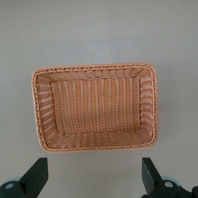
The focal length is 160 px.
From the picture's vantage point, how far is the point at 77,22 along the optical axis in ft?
1.57

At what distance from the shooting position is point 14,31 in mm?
487

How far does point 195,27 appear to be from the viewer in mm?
469

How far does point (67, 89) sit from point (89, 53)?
0.13 metres

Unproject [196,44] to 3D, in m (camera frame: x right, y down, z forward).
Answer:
(0.299, -0.167, 0.475)

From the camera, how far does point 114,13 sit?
1.550ft

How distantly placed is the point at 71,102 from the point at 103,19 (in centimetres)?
26.9

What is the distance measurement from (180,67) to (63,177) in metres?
0.52

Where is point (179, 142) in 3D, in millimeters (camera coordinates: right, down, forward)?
(265, 142, 512)

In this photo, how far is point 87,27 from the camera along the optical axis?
1.574 feet

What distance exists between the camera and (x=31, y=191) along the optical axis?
0.393 ft

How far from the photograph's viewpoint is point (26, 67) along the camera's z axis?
19.64 inches

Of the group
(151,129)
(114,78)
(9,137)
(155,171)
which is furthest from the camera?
(9,137)

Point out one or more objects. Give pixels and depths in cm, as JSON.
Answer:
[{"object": "brown basket", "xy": [149, 103], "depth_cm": 45.4}]

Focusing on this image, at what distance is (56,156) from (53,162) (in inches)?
0.93

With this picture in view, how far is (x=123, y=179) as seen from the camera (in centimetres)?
53.2

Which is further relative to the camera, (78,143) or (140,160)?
(140,160)

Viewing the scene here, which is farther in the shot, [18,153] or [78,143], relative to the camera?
[18,153]
